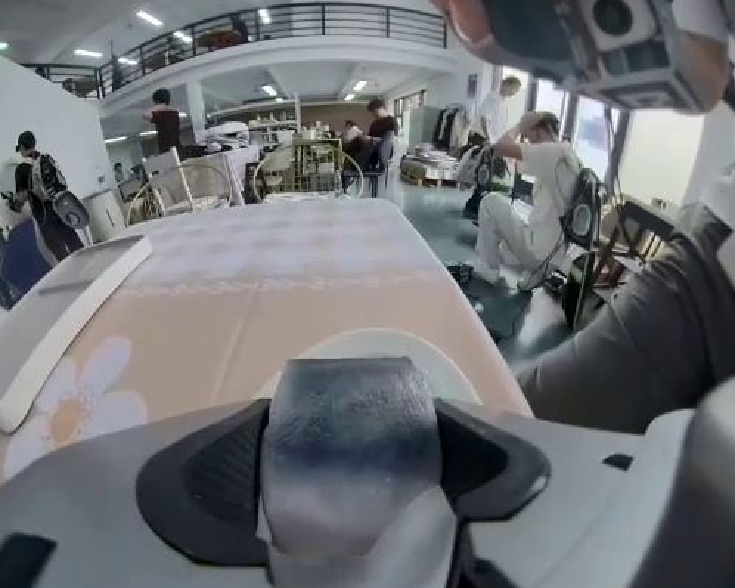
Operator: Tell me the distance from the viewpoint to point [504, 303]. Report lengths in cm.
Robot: 121.1
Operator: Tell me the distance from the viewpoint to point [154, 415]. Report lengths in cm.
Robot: 9.6
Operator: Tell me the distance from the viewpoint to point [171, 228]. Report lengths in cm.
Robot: 30.2
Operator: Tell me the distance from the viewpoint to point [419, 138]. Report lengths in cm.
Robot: 395.4
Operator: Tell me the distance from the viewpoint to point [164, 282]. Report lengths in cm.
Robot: 18.8
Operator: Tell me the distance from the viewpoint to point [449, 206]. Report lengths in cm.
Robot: 272.4
